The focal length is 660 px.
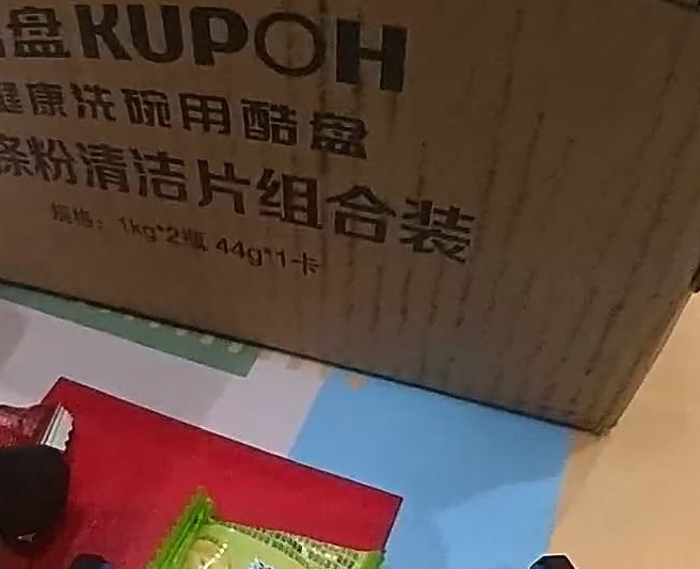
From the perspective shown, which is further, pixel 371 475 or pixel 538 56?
pixel 371 475

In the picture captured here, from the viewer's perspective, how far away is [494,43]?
0.097 m

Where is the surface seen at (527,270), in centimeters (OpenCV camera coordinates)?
(3.5, -0.3, 12.6)

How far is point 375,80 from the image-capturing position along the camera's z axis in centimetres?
10.8

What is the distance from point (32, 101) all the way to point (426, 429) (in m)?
0.120

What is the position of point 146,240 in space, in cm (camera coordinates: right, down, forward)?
(-4.9, -1.1, 15.4)

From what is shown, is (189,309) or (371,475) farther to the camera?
(189,309)

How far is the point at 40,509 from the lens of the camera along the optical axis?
118 mm

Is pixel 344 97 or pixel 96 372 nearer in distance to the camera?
pixel 344 97

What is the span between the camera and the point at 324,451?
15.1cm

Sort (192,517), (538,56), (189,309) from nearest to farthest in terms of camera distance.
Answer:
(538,56) → (192,517) → (189,309)

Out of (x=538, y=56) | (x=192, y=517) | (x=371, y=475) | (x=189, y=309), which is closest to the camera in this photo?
(x=538, y=56)

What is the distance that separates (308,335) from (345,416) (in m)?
0.022

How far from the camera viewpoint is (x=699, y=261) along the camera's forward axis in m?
0.111

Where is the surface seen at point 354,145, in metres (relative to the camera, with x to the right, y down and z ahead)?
(0.001, -0.025, 0.118)

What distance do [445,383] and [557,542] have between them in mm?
47

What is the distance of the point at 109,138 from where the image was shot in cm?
13.4

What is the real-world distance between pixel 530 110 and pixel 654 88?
0.021 meters

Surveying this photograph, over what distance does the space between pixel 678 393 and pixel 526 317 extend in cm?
6.9

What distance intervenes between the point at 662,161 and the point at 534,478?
8.2 centimetres

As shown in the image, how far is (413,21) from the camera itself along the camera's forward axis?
99 millimetres

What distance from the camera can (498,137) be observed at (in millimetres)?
108

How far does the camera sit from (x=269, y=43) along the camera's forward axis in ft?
0.356
